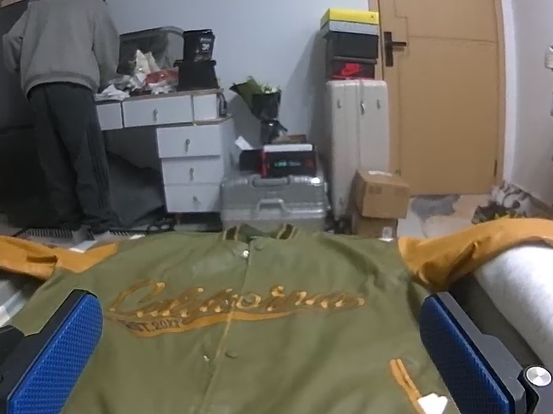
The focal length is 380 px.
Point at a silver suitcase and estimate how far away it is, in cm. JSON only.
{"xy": [259, 202], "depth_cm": 159.3}
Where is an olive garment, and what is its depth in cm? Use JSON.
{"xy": [243, 411], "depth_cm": 30.2}
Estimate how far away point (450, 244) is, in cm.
48.7
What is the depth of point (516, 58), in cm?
178.9
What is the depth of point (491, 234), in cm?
40.3
